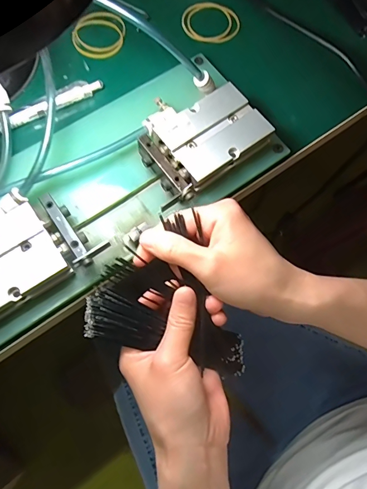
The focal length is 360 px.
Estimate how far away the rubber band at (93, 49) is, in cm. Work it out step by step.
Edge pixels: (71, 34), (125, 34)
True span ≈ 4.9 cm
Span in pixels = 125 - 71 = 54 px
Depth = focal length * true span / span in pixels = 360 * 4.9 / 54 = 32.7 cm
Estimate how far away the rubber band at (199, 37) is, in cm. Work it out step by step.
Edge pixels: (181, 23), (240, 23)
True span ≈ 5.5 cm
Span in pixels = 240 - 181 = 59 px
Depth = focal length * true span / span in pixels = 360 * 5.5 / 59 = 33.6 cm
